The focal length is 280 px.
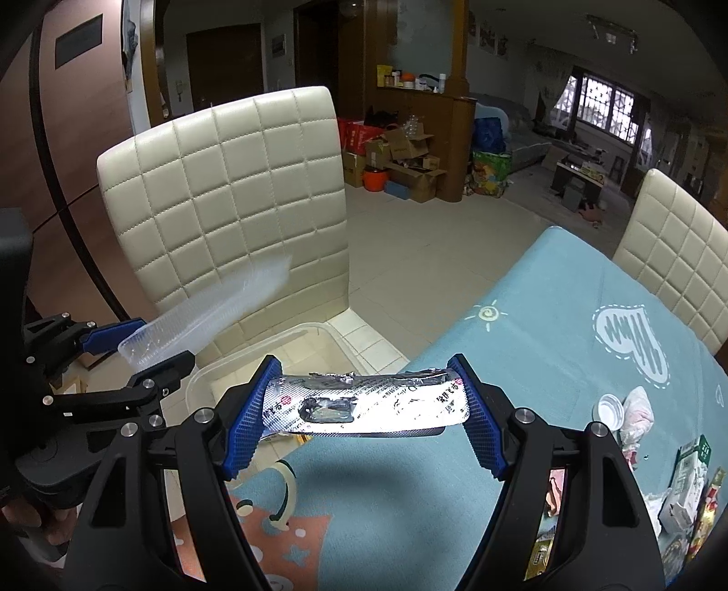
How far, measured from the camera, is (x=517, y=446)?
0.198 ft

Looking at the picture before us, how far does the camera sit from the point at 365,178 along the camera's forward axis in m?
2.187

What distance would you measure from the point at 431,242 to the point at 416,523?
1659 mm

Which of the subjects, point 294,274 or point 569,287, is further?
point 294,274

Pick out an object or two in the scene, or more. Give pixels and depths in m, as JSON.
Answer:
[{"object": "bench", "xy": [546, 318], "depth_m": 0.270}, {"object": "crinkled foil blister strip", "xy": [364, 403], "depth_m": 0.091}]

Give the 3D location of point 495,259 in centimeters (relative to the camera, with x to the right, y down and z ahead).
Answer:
(80.7, -19.6, 158.1)

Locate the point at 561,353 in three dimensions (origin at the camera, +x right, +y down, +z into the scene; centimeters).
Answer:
(20.7, 6.5, 23.5)

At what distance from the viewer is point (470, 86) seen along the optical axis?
275.4 cm

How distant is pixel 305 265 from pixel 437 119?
6.139 feet

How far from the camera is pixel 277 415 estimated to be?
0.087m

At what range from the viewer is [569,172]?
2.156 m

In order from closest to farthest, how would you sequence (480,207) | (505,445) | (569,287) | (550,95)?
(505,445), (569,287), (480,207), (550,95)

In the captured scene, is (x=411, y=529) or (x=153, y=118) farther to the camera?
(x=153, y=118)

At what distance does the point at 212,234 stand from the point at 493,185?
2413 millimetres

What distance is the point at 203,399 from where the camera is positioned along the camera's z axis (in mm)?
373

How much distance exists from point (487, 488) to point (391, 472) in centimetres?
7.4

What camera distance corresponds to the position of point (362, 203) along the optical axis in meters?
2.052

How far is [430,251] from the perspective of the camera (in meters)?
1.619
